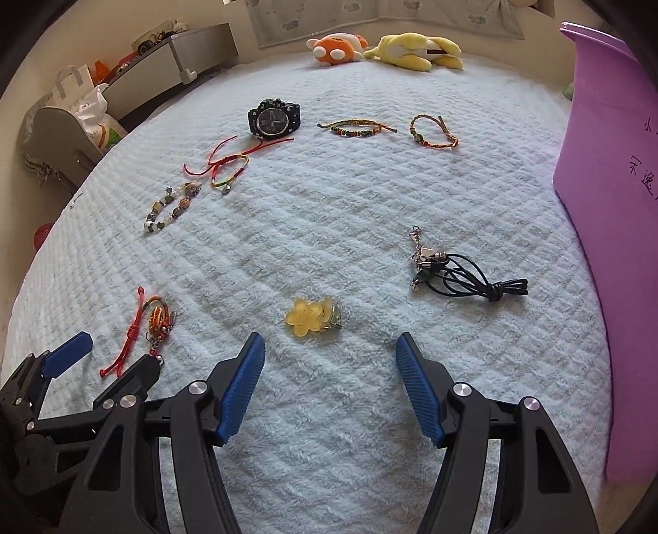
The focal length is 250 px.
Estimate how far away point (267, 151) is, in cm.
24.6
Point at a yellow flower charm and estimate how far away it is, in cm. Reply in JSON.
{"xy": [307, 316], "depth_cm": 13.6}
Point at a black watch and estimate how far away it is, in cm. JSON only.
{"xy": [275, 119], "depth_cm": 25.7}
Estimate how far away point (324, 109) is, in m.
0.297
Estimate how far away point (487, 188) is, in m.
0.178
